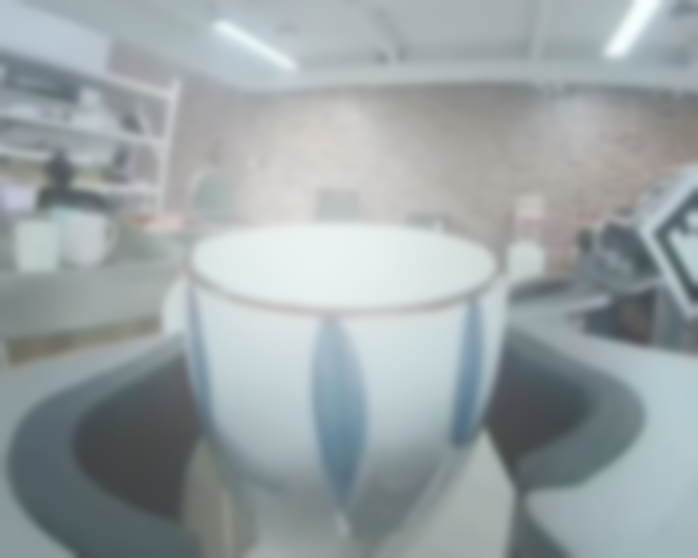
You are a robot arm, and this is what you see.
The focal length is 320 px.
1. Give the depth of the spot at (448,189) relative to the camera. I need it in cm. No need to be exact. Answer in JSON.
{"estimate_cm": 314}
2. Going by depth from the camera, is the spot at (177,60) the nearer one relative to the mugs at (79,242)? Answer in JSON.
{"estimate": false}
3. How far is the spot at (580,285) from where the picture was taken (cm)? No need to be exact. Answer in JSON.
{"estimate_cm": 19}
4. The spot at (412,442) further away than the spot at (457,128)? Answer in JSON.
{"estimate": false}
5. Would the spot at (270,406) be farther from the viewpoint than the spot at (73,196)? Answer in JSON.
{"estimate": false}
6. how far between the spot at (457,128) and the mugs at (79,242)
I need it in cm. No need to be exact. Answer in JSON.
{"estimate_cm": 329}
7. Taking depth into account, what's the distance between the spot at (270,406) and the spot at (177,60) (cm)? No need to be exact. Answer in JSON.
{"estimate_cm": 400}
